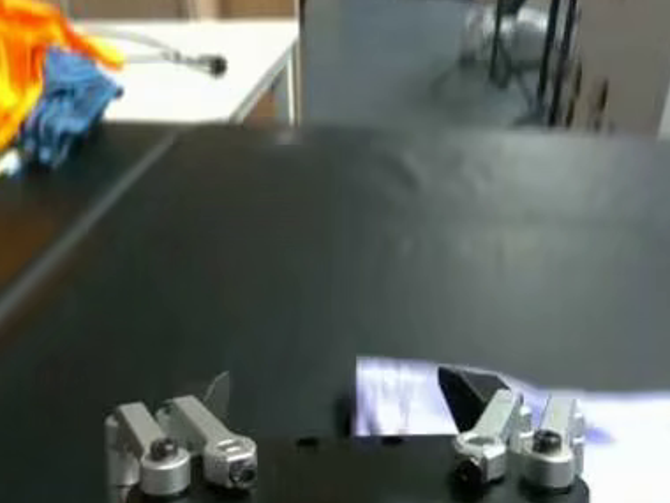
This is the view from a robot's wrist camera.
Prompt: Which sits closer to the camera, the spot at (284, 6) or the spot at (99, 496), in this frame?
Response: The spot at (99, 496)

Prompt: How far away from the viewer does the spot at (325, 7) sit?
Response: About 5.344 metres

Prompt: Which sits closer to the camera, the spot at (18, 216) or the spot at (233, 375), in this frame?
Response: The spot at (233, 375)

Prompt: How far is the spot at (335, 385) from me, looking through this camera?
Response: About 0.319 metres

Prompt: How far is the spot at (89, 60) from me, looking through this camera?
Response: About 0.639 metres

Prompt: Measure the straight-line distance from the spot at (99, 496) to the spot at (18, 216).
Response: About 0.319 metres

